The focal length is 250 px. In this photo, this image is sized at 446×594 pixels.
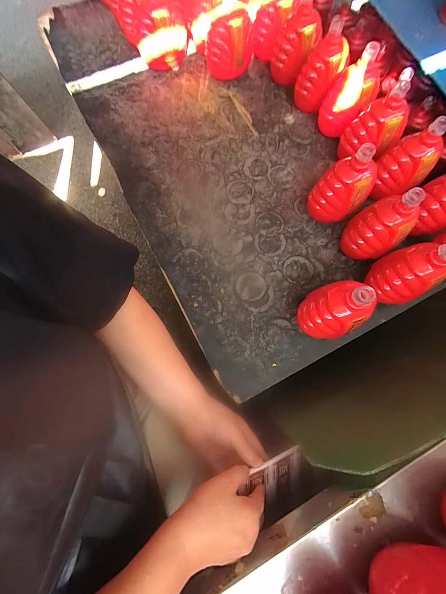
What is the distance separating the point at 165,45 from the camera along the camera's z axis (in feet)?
2.074

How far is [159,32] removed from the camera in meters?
0.593

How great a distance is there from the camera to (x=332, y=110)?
0.566m

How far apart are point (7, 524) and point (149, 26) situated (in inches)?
34.79

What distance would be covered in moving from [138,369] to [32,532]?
8.73 inches

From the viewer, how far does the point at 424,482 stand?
295 mm

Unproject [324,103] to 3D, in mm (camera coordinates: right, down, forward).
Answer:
(233, -444, 576)

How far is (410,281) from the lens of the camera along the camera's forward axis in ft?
1.385

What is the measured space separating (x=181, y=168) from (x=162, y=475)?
2.114 ft

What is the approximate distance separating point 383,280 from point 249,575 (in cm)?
45.8

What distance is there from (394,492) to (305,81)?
2.548ft

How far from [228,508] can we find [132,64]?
1.020 metres

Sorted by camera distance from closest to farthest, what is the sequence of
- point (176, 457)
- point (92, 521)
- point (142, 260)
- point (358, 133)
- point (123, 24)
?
point (92, 521) < point (176, 457) < point (358, 133) < point (123, 24) < point (142, 260)

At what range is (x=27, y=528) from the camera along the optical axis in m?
0.155

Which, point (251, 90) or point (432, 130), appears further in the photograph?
point (251, 90)

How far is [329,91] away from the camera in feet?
1.813

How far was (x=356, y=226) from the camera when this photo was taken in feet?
1.569

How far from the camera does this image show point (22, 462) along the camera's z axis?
160 millimetres

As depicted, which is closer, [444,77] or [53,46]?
[444,77]

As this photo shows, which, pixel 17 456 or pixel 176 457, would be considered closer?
pixel 17 456

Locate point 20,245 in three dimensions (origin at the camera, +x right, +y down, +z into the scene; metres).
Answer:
(-0.134, -0.034, 0.167)

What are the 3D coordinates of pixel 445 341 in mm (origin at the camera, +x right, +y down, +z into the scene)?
(530, 105, 600)

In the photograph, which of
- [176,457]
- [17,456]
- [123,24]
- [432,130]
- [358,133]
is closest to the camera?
[17,456]
